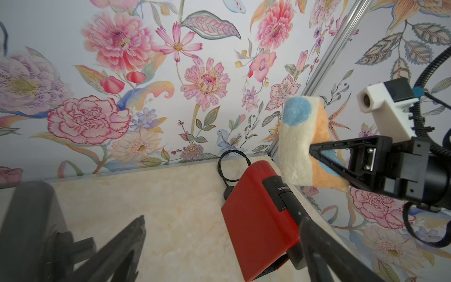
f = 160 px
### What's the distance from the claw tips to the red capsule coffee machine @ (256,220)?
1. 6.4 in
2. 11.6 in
2

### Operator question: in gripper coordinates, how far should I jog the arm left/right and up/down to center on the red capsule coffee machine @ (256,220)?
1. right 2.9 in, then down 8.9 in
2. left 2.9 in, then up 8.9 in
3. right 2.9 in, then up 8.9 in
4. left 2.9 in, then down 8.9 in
1

